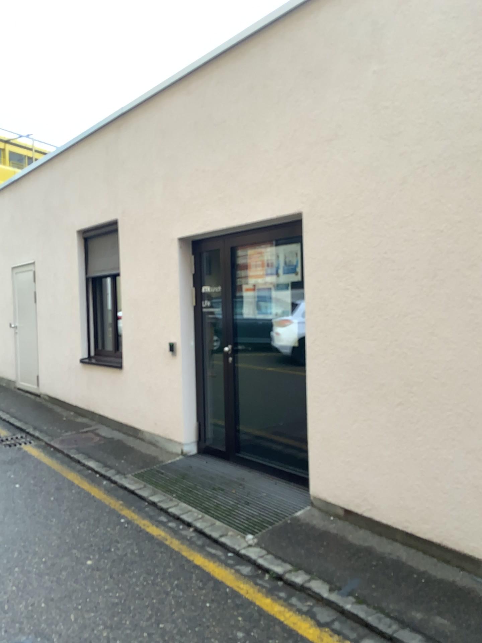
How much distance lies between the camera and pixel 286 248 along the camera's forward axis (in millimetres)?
4332

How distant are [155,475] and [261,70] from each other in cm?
358

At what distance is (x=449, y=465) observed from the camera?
10.0 feet

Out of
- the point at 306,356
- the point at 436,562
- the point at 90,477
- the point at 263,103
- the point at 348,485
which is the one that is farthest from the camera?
the point at 90,477

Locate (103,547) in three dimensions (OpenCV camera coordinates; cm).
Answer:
(-90, 153, 346)

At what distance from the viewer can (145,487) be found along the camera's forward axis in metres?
4.50

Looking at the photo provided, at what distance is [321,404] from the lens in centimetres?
382

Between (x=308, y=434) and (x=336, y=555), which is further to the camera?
(x=308, y=434)

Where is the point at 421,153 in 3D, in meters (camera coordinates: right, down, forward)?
(1.08, -0.96, 3.12)

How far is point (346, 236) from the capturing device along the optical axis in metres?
3.59

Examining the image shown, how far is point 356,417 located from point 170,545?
1501mm

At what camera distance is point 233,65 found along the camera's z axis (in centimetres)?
441

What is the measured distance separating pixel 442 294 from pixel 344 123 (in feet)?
4.46

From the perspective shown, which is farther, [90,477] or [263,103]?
[90,477]

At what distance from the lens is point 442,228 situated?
9.99ft

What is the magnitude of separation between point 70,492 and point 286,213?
2898 mm

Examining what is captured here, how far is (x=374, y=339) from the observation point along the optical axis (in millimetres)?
3436

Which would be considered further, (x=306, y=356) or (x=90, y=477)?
(x=90, y=477)

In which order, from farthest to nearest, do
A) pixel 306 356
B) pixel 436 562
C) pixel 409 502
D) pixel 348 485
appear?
pixel 306 356 → pixel 348 485 → pixel 409 502 → pixel 436 562

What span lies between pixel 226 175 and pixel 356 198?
1441mm

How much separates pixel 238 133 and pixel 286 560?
3258 millimetres

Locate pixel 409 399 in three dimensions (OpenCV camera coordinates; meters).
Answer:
(1.04, 0.52, 3.24)

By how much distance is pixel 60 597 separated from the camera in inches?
113
